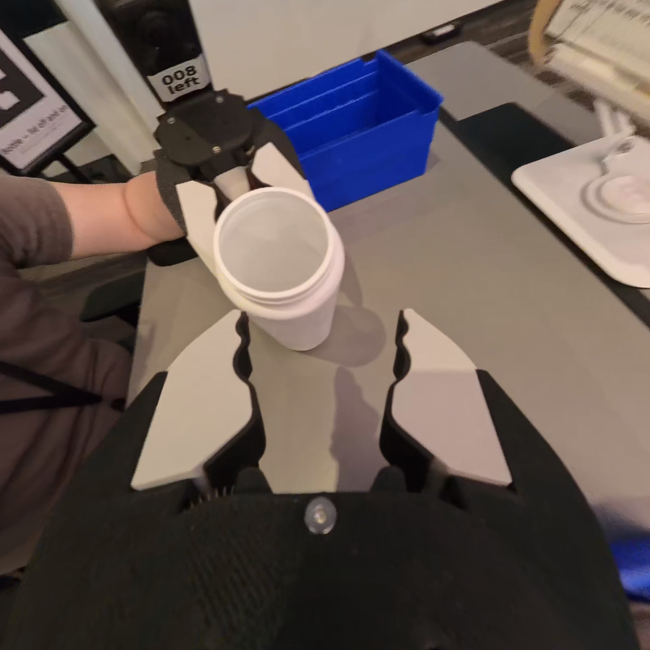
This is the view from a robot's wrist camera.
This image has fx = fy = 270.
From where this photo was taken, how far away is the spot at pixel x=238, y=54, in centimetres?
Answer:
About 211 centimetres from the camera.
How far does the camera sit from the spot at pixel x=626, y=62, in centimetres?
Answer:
The spot at pixel x=626, y=62 sits about 22 centimetres away.
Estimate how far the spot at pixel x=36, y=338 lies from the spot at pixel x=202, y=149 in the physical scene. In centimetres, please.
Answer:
~36 centimetres
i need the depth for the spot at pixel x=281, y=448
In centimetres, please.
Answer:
29 centimetres or so.
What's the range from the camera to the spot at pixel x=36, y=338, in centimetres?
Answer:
The spot at pixel x=36, y=338 sits about 36 centimetres away.
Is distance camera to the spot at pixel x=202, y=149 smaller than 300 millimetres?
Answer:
yes
